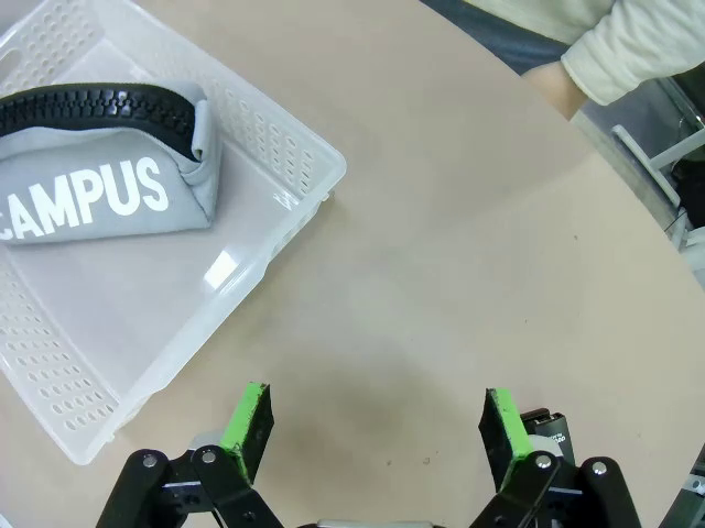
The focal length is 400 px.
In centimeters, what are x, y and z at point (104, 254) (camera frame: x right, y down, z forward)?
(-17.8, -1.2, 24.7)

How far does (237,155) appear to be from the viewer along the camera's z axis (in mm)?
268

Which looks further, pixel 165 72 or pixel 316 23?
pixel 316 23

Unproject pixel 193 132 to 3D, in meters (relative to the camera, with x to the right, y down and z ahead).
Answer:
(-0.087, -0.076, 0.196)

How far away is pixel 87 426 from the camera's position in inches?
6.91

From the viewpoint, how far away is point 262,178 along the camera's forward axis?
268 mm

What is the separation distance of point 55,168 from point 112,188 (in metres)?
0.045

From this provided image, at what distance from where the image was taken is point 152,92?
0.175 m

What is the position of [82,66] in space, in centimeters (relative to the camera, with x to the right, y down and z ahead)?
(-24.4, -18.5, 26.5)

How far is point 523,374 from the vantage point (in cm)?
26.7

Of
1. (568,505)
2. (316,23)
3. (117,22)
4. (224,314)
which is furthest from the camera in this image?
(316,23)

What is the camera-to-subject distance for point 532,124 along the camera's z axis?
0.997 feet

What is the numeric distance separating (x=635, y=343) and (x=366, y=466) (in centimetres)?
24.9

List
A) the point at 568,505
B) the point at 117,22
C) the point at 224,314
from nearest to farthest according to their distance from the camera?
the point at 568,505 → the point at 224,314 → the point at 117,22

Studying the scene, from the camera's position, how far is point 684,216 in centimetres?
132.3

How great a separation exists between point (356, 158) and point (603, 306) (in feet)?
0.760

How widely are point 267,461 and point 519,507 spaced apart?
0.663ft

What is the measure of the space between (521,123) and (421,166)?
106 mm

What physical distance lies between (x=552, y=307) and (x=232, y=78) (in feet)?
0.884

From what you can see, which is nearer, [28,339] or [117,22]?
[28,339]

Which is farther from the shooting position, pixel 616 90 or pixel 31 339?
pixel 616 90

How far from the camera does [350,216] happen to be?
0.272 metres

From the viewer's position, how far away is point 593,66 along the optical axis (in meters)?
0.300
